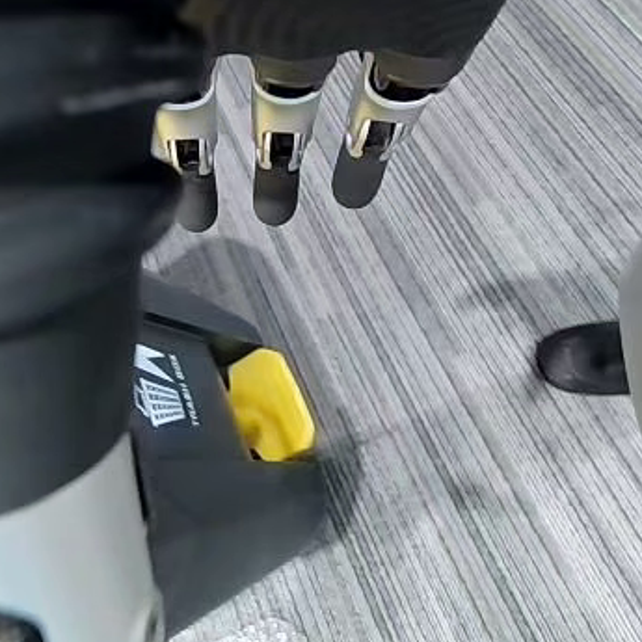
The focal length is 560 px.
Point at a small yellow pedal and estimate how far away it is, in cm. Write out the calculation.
Position in the image: (272, 417)
Edge pixels: (246, 356), (291, 458)
Apparent size = √((291 − 246)² + (458 − 356)²) = 111 px
True size ≈ 11.9 cm
Depth = focal length × true size ÷ apparent size = 560 × 11.9 ÷ 111 = 60.0 cm
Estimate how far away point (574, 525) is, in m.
0.511
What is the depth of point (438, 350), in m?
0.595
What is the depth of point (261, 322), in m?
0.695
